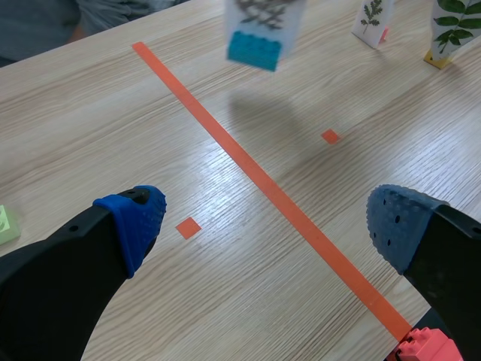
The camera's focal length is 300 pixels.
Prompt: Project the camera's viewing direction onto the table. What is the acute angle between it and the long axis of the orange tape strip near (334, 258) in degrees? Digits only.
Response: 38

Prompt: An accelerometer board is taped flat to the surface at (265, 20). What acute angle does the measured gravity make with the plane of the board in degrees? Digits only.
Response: 0

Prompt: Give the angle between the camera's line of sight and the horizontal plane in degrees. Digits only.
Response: 58

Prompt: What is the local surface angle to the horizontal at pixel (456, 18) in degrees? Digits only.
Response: 90

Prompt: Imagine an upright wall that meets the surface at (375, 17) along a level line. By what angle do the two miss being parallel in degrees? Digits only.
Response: 1

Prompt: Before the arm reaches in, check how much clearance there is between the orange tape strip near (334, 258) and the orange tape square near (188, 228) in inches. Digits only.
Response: 3

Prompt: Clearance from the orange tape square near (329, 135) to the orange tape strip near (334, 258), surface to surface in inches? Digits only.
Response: 4

